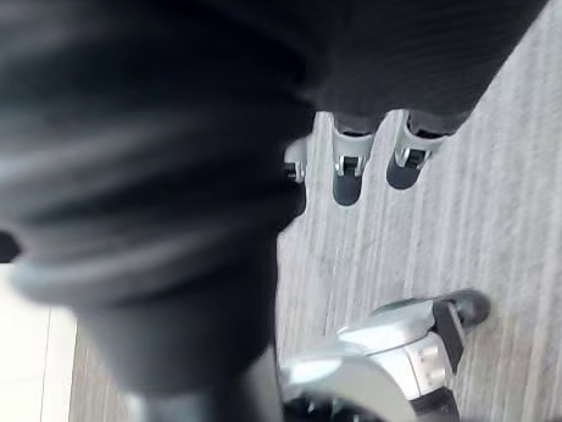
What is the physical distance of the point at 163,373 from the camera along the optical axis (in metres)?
0.07

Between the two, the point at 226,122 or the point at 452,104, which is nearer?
the point at 226,122

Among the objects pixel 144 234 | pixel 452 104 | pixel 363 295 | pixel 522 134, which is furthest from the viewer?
pixel 363 295

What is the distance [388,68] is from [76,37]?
68 millimetres

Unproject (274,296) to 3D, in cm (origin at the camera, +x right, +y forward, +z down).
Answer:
(-0.1, 8.2, 1.9)

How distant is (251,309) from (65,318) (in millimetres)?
1419

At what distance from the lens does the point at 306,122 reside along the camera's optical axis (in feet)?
0.25

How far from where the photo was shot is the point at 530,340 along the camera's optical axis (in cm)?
46.0

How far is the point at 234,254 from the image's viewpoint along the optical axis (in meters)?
0.07

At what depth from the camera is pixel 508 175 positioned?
0.47 meters

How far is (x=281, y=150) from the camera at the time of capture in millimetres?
72

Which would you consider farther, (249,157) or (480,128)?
(480,128)

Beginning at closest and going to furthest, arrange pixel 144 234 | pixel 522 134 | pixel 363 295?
1. pixel 144 234
2. pixel 522 134
3. pixel 363 295

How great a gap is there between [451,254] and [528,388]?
19.5 cm

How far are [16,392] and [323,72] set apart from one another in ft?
4.83

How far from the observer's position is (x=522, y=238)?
46.6 cm

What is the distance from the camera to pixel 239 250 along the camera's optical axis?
68 millimetres

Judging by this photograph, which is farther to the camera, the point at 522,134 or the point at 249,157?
the point at 522,134

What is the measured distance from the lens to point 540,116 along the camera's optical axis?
0.45 m

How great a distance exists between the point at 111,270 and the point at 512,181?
528 millimetres

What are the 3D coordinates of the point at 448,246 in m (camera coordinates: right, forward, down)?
(0.247, 0.532, 0.053)

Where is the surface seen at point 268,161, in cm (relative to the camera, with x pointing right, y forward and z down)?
(-0.2, 7.0, -0.9)

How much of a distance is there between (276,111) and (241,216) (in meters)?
0.02
